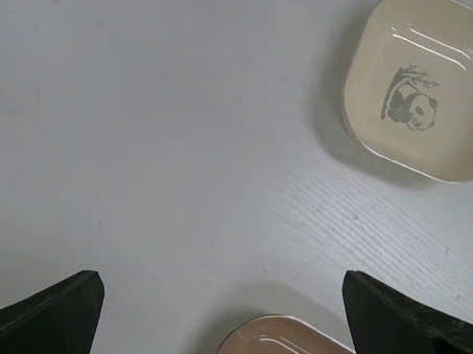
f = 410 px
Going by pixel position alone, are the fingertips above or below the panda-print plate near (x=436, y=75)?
below
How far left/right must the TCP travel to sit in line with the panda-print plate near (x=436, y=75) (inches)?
7.2 inches right
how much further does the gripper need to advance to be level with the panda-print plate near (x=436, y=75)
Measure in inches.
about 9.8 inches
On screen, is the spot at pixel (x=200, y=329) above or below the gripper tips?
below
